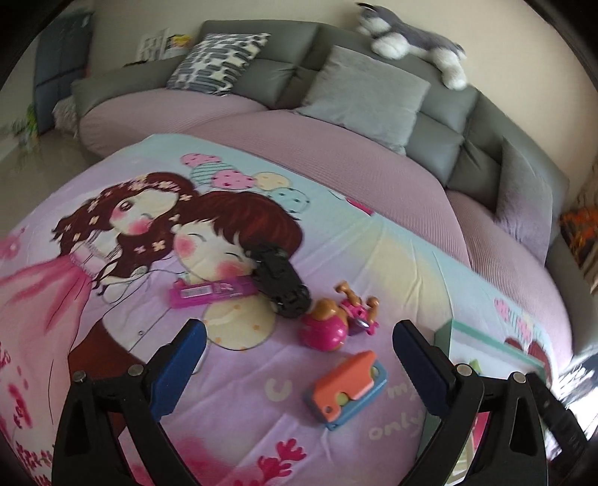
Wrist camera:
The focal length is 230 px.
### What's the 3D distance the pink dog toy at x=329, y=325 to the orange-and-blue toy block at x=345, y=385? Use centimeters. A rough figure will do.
5

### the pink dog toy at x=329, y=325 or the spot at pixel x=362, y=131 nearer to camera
pink dog toy at x=329, y=325

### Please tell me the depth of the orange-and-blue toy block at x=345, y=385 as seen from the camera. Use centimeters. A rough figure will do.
15

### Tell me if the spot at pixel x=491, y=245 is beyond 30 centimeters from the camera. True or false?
true

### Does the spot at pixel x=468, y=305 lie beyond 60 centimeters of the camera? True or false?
false

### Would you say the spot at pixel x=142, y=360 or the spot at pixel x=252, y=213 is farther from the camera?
spot at pixel x=252, y=213

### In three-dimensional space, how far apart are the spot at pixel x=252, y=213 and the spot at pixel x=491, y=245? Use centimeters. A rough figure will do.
61

